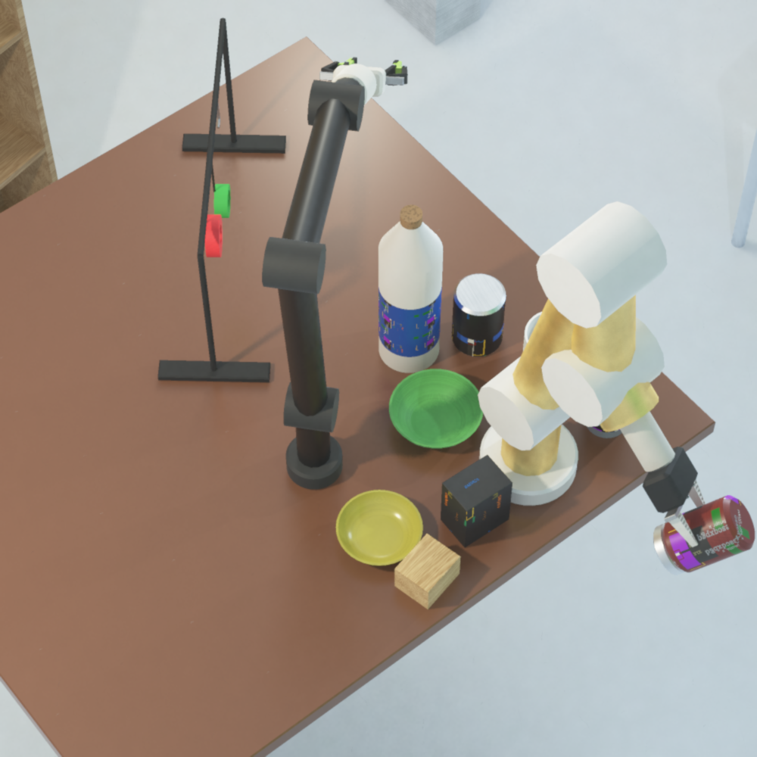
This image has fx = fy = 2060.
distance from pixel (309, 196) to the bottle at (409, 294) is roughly 1.2 feet
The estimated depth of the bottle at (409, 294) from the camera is 9.2 feet.
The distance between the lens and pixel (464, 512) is 9.0 feet.
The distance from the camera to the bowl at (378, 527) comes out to 9.3 feet.
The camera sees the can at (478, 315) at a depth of 9.5 feet.
